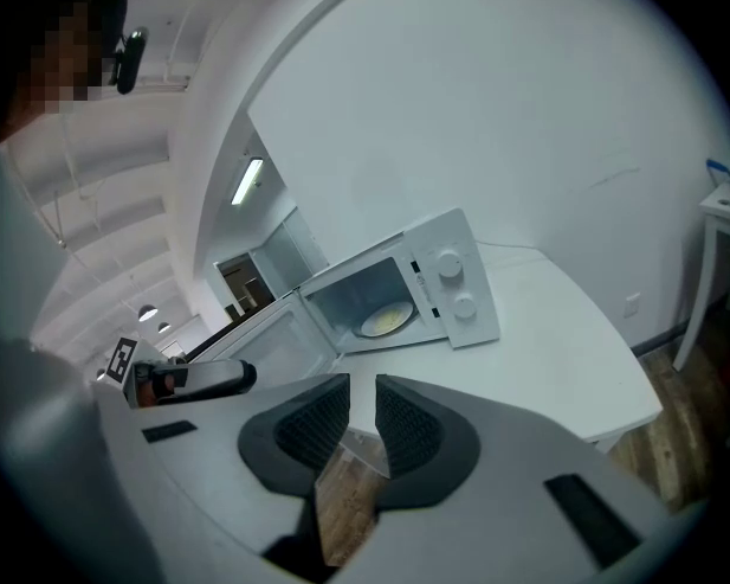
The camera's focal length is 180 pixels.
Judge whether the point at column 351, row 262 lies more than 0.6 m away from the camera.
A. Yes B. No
B
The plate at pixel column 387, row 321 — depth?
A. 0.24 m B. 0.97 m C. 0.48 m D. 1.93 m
C
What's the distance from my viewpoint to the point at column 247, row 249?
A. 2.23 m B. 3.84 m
B
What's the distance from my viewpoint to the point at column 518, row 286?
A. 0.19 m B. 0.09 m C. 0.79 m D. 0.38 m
D
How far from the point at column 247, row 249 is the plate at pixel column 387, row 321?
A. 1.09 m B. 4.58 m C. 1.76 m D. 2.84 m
B
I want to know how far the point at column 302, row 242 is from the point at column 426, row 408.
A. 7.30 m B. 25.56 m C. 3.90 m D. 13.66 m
C
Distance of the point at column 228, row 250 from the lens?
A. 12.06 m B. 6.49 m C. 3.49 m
C
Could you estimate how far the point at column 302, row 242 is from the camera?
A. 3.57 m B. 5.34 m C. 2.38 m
A
